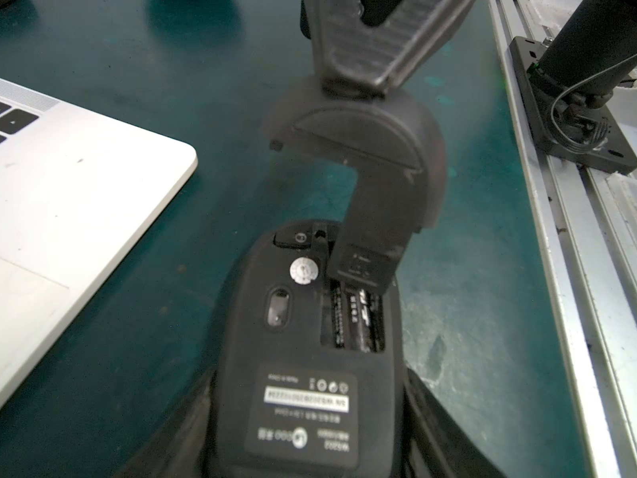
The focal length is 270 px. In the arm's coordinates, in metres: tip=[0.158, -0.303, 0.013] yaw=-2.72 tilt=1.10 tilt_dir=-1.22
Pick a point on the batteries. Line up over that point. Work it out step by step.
Batteries: at (354, 318)
Going straight down, the gripper lands at: (310, 383)
Offset right in the picture: about 0.011 m
Offset up in the picture: about 0.015 m
Picture right, in the arm's axes = (cos(yaw), sin(yaw)) = (cos(-2.72), sin(-2.72)) = (-0.912, -0.409)
Picture up, in the arm's axes = (-sin(yaw), cos(yaw)) = (0.409, -0.912)
Move = offset right * picture right + offset up * picture up = 0.011 * (-0.912, -0.409) + 0.015 * (0.409, -0.912) = (-0.004, -0.018) m
Goal = tip + move = (0.158, -0.303) + (-0.004, -0.018) = (0.154, -0.321) m
Distance to move = sqrt((-0.004)^2 + (-0.018)^2) = 0.018 m
Already lined up (within 0.02 m)? 0.018 < 0.02, so yes
